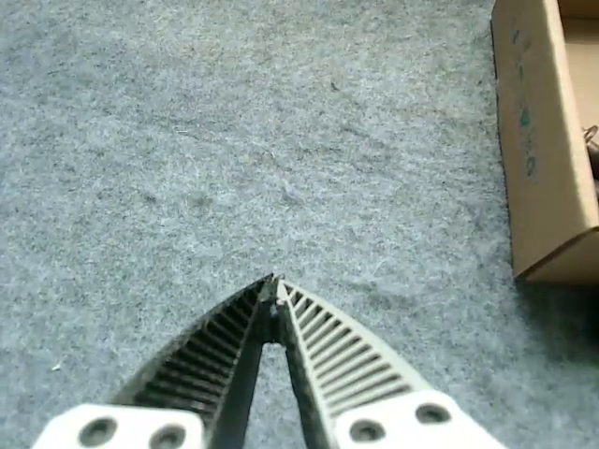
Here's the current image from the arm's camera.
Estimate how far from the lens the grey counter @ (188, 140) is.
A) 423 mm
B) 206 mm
B

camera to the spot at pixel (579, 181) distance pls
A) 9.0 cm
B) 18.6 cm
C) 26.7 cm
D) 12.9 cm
D

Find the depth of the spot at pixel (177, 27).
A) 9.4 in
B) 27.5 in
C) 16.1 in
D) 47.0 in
A

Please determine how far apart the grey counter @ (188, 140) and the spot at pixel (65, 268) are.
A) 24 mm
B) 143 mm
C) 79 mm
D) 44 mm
C

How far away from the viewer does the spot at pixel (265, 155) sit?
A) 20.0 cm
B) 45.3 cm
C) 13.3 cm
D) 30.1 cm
A

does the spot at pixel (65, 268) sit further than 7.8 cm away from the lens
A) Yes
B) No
A

